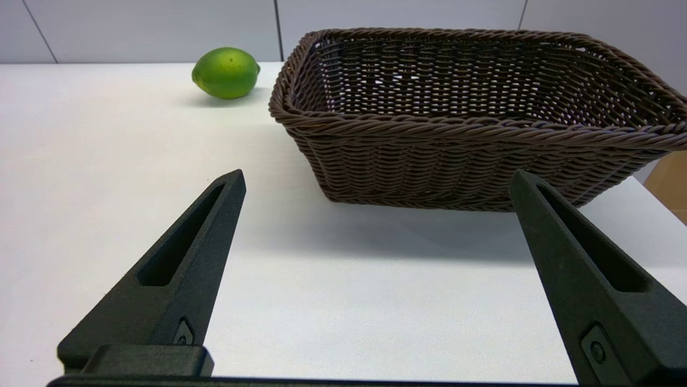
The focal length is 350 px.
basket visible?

yes

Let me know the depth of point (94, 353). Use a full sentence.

Looking through the camera, point (94, 353) is about 2.6 in away.

